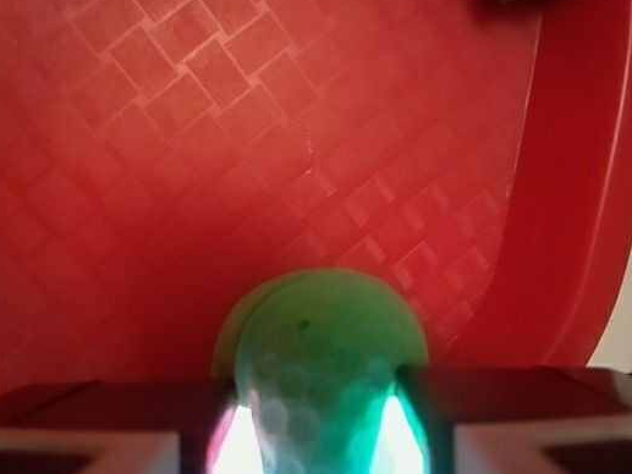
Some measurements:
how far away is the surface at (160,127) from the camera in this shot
Around 6.5 centimetres.
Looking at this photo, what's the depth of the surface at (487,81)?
Around 7.8 centimetres.
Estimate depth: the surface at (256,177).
Around 7.0 centimetres.
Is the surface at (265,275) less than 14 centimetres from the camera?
Yes.
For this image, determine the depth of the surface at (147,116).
Around 6.4 centimetres.
